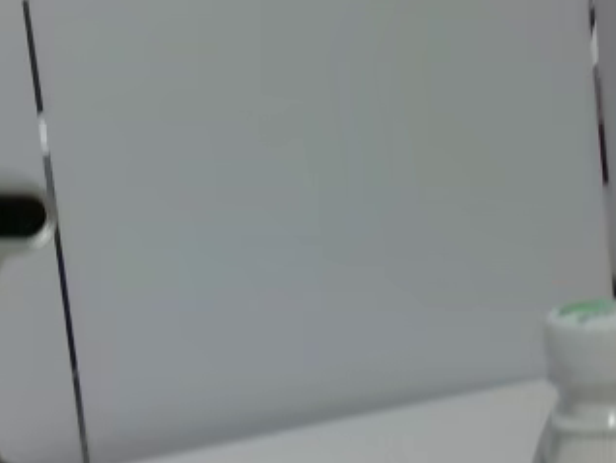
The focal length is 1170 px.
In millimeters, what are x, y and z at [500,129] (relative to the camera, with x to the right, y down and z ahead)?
(139, -74, 845)

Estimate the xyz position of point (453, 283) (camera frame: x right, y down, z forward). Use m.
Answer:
(0.106, 0.037, 0.857)

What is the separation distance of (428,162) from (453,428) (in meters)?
0.18

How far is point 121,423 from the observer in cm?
81.6

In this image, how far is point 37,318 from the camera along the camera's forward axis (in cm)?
79.1

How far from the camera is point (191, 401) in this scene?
0.83m

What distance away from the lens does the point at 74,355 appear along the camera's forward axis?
80.0 cm

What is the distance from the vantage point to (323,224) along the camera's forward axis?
0.83 m

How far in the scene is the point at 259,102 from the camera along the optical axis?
0.80 meters

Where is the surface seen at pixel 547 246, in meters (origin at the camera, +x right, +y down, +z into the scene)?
(0.176, 0.011, 0.868)

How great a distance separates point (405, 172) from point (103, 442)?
279 millimetres

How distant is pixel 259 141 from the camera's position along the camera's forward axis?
0.81 meters

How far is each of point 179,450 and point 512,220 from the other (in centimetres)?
28.7

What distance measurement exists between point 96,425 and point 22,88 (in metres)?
0.23

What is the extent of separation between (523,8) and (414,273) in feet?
0.67

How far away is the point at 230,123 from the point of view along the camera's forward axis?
80.1cm

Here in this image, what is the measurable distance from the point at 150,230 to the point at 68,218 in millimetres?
55

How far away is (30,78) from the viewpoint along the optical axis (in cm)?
76.5
